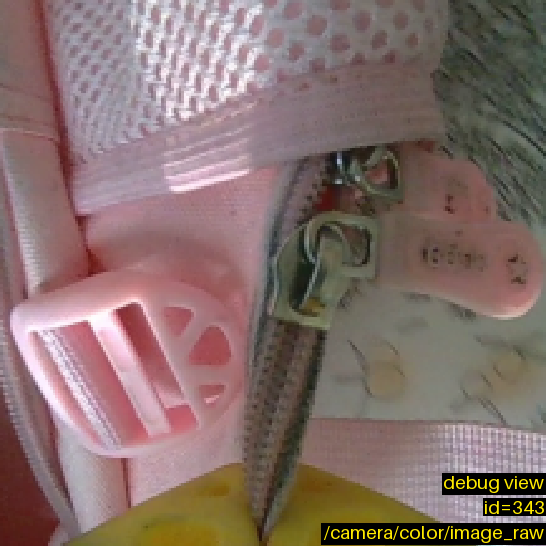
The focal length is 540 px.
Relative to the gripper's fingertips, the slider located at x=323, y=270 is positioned 8 mm right, 42 mm up and 2 mm back.
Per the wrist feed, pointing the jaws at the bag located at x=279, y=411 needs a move up.
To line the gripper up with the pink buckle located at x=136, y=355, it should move 22 mm left and 22 mm up.
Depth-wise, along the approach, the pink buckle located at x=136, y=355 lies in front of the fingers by 9 mm.
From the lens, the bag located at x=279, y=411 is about 76 mm away.
